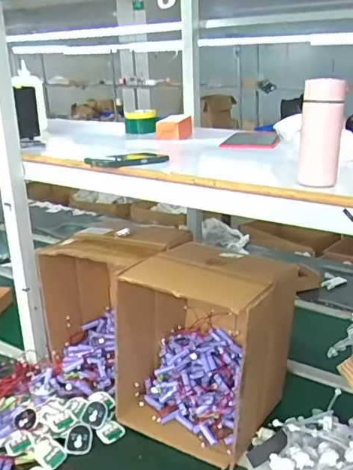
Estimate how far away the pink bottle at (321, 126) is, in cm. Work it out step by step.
Edge pixels: (328, 77), (319, 188)
Physical span ≈ 17.6 cm
Apparent span = √((328 - 319)² + (188 - 77)²) = 111 px
Focal length ≈ 480 px
Depth = focal length · physical span / apparent span = 480 · 17.6 / 111 = 76.1 cm
